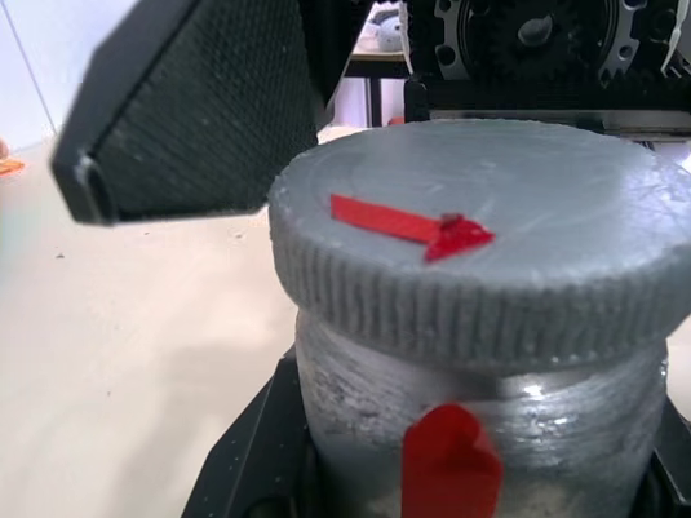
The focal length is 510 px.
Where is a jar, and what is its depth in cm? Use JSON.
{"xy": [549, 403], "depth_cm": 5.3}
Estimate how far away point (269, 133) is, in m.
0.074
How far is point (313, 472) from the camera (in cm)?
6.3
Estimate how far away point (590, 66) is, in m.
0.105
